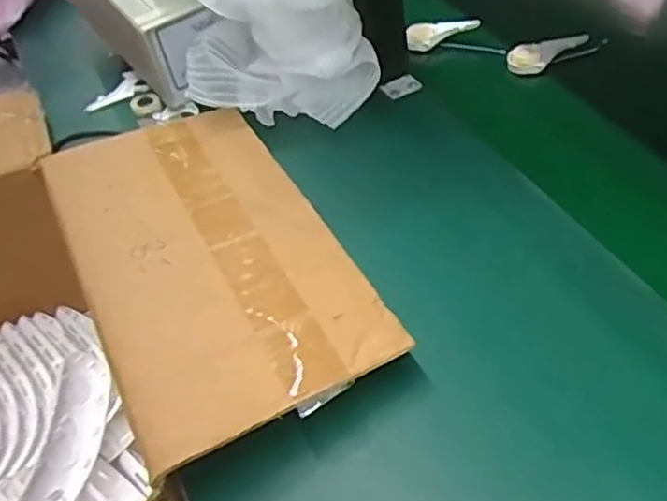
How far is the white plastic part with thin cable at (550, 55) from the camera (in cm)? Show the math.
Endpoints: (504, 60), (600, 46)
Physical span: about 11.5 cm
Apparent span = sqrt((600 - 504)^2 + (60 - 46)^2) = 97 px
Focal length: about 630 px
Depth = focal length * physical span / apparent span = 630 * 11.5 / 97 = 74.7 cm
